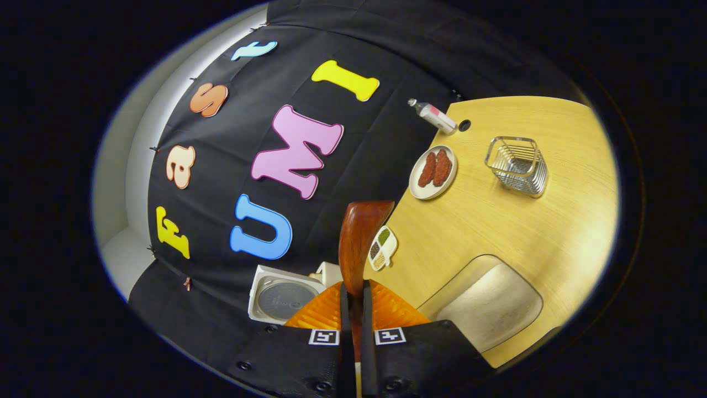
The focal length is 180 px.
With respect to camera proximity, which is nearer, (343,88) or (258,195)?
(343,88)

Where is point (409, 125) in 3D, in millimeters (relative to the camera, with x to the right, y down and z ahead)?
(245, -383, 682)

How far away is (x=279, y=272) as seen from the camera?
0.440 m

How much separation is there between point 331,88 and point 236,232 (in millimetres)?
888

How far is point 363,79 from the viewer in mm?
594

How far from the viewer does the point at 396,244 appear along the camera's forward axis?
1.860 ft

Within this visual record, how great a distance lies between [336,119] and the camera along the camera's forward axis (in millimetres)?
644

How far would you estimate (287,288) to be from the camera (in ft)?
1.480

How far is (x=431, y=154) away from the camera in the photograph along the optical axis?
0.543 m

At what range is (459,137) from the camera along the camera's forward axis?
1.437 feet

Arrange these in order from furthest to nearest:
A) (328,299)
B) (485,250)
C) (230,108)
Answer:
(230,108) → (485,250) → (328,299)

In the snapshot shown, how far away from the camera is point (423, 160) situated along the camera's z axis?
577 mm

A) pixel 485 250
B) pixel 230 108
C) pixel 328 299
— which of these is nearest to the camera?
pixel 328 299

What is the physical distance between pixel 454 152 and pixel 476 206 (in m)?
0.220

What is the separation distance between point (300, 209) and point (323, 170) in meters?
0.221

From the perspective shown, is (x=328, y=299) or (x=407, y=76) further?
(x=407, y=76)

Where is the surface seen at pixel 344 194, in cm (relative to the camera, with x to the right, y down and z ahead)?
(-3.8, -3.8, 75.4)

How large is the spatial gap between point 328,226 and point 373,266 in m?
0.293

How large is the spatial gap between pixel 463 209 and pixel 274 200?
71.5 cm

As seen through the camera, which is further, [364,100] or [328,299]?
[364,100]

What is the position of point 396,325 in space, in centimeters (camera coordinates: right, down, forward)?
(2.4, 7.6, 7.2)

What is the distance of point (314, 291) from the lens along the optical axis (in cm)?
48.1

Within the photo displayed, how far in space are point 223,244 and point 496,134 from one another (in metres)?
1.199
